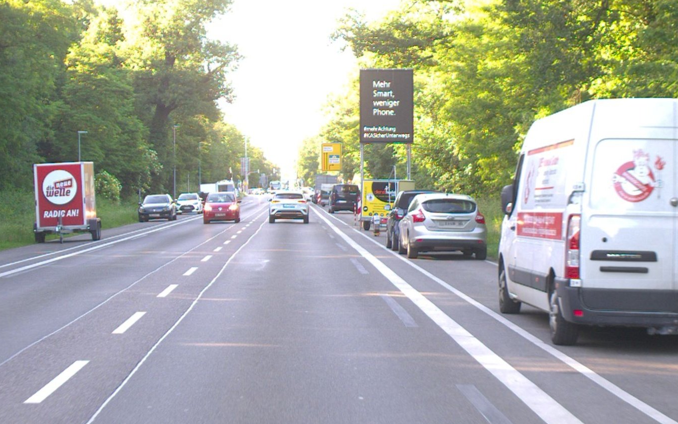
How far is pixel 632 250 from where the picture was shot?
16236 mm

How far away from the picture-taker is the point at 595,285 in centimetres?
1627

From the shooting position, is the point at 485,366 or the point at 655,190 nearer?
the point at 485,366

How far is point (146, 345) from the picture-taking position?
16.8m

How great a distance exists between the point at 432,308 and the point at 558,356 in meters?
5.96

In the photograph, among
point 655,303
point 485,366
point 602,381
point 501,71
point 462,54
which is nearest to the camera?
point 602,381

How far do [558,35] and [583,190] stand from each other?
1531 inches

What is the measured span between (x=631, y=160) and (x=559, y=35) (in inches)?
1530

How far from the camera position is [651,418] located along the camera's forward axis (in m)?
11.8

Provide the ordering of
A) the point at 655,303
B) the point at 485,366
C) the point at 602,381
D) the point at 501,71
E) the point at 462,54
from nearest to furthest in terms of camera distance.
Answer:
the point at 602,381, the point at 485,366, the point at 655,303, the point at 501,71, the point at 462,54

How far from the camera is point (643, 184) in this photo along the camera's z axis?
16286 millimetres

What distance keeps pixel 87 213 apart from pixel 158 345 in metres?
38.7

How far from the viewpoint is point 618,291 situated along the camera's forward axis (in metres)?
16.3

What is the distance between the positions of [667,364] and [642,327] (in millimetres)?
539

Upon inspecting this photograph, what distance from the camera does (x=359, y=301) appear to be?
23510 millimetres

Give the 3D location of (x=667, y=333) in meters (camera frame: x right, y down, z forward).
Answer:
(3.09, 1.13, 16.19)

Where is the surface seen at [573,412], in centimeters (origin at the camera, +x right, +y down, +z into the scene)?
(165, 140, 1211)

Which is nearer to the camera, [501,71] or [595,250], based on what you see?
[595,250]

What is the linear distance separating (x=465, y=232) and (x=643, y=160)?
21514 mm

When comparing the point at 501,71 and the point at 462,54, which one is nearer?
the point at 501,71

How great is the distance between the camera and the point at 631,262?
53.3 feet

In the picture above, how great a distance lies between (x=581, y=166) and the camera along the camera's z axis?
55.2ft

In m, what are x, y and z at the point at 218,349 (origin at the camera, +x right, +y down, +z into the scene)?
(-1.15, 1.30, 16.34)
